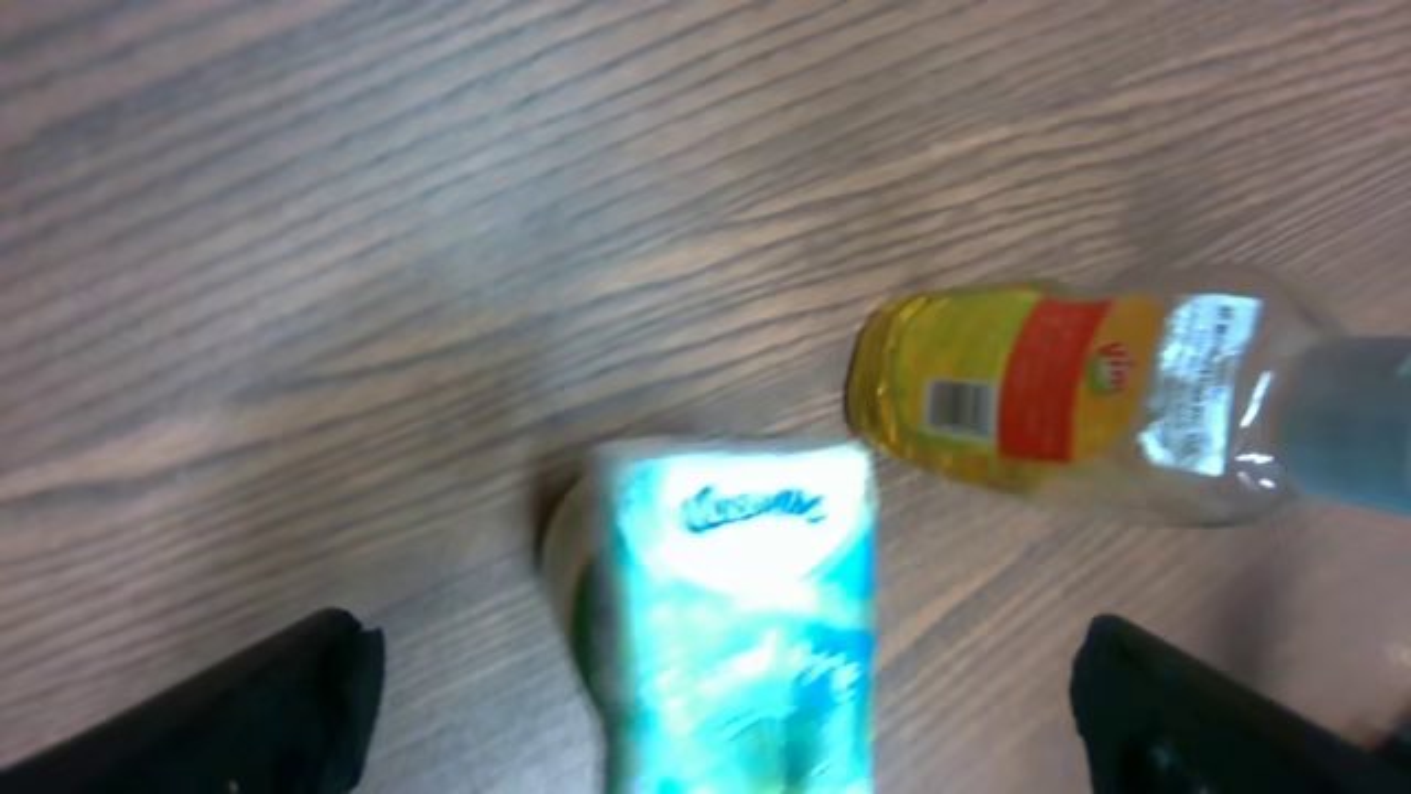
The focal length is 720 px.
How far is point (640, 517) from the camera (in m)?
0.122
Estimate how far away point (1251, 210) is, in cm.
31.7
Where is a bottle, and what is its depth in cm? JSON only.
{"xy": [1173, 398], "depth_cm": 14.3}
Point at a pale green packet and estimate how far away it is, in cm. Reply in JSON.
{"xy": [708, 550], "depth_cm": 12.5}
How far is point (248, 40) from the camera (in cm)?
19.1
